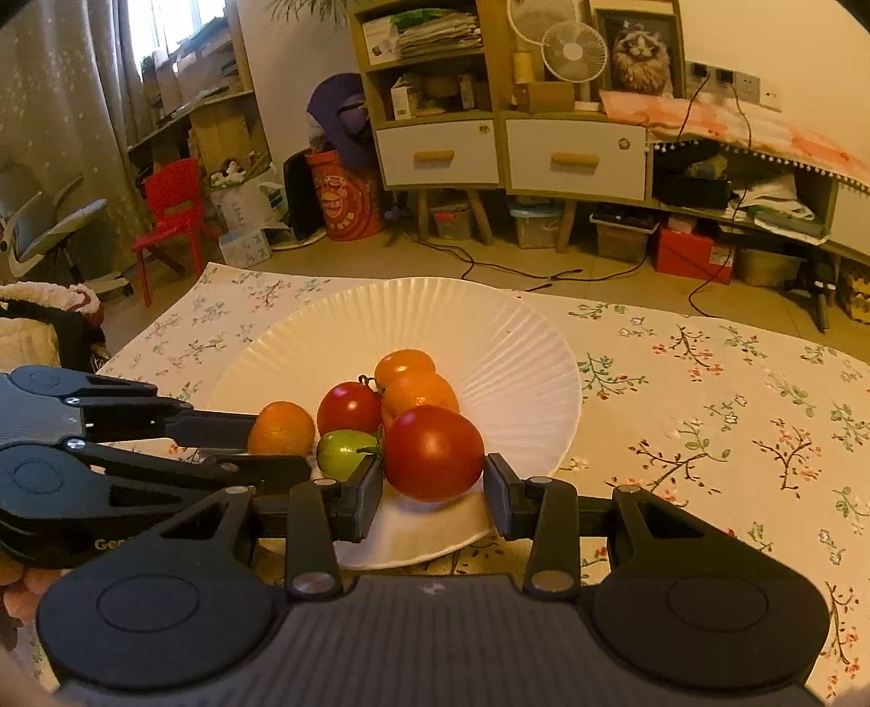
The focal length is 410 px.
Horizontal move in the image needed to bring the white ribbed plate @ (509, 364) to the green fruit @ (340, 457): left.
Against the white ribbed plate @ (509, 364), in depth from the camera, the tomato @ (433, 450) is closer.
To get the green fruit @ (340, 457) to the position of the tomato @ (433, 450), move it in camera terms 4.4 centimetres right, 1.4 centimetres up and 4.8 centimetres back.
